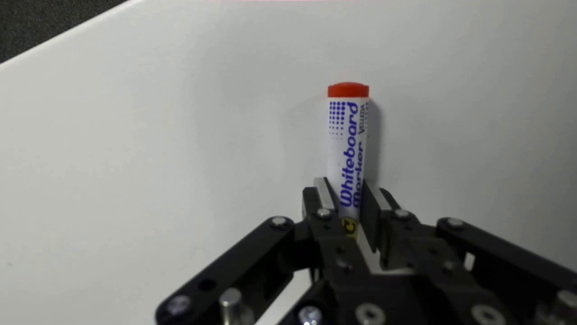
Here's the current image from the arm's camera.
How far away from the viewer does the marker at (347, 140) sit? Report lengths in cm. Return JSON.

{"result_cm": 15.7}

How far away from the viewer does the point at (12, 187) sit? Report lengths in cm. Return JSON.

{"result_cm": 20.0}

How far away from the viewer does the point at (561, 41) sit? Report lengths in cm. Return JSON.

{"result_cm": 16.2}

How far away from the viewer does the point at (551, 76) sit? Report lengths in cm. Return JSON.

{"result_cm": 16.6}

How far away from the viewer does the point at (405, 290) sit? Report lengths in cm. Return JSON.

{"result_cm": 9.3}

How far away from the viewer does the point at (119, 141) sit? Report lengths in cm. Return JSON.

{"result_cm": 18.9}

